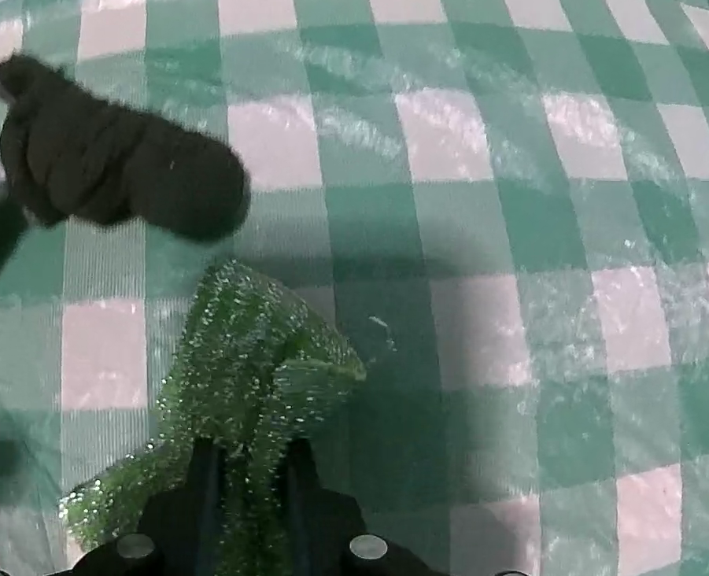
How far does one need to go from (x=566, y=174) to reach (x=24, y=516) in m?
0.222

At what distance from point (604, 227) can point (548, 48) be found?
0.078 m

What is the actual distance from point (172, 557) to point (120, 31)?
190 mm

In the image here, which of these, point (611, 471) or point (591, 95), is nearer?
point (611, 471)

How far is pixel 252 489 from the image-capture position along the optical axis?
0.107 metres

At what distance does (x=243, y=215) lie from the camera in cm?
15.4

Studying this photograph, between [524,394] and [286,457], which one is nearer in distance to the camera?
[286,457]

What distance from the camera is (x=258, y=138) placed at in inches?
6.28

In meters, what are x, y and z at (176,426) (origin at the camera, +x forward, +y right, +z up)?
(0.122, -0.048, -0.038)

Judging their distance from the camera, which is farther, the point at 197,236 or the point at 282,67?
the point at 282,67

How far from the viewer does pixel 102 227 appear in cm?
14.8

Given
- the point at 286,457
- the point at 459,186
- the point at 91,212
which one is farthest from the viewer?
the point at 459,186

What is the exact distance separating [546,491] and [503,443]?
0.022 metres

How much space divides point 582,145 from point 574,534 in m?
0.137

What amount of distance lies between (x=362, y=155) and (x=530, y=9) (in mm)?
111

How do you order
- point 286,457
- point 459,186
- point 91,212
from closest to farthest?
1. point 286,457
2. point 91,212
3. point 459,186

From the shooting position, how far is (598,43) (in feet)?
0.585

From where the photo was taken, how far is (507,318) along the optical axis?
0.151m

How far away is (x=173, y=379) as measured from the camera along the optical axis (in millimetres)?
127

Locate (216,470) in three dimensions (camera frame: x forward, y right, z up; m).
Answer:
(0.100, -0.030, -0.041)

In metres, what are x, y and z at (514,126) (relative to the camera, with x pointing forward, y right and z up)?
(0.168, 0.062, 0.060)

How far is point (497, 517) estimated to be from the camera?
0.131 m

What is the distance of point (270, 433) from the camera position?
0.111 m
